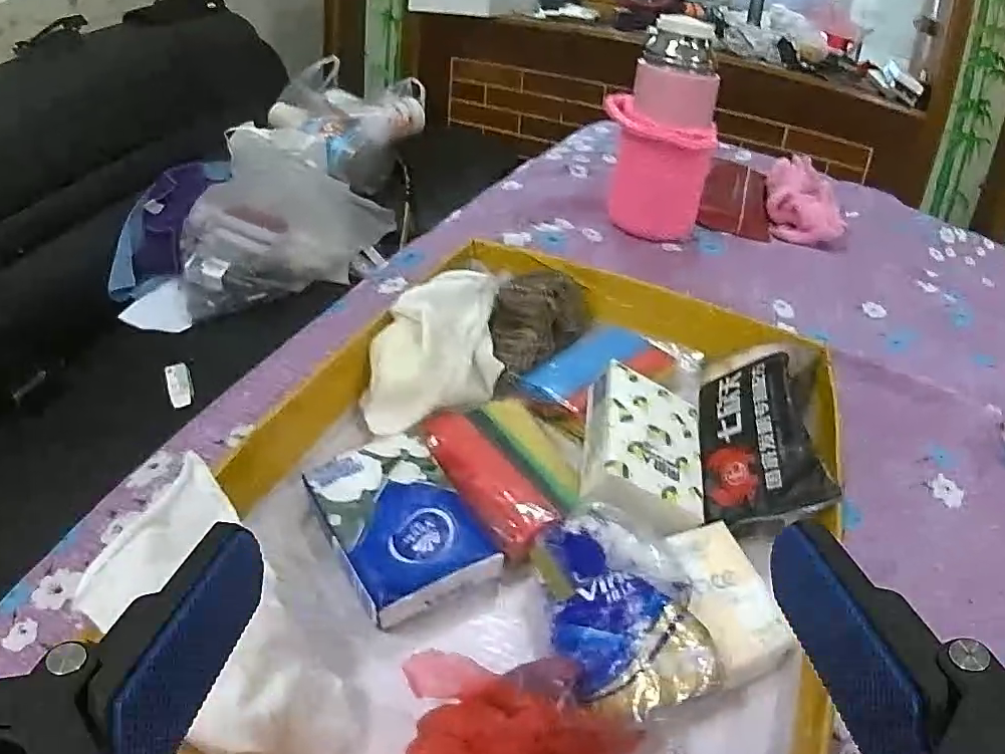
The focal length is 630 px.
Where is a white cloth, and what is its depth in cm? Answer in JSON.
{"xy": [434, 359], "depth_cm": 32.7}
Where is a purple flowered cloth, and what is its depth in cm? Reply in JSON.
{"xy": [952, 332], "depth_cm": 48.7}
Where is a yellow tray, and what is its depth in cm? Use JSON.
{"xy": [271, 455], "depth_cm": 26.9}
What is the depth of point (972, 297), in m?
0.555
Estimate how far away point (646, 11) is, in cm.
124.9
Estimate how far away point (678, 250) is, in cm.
53.9
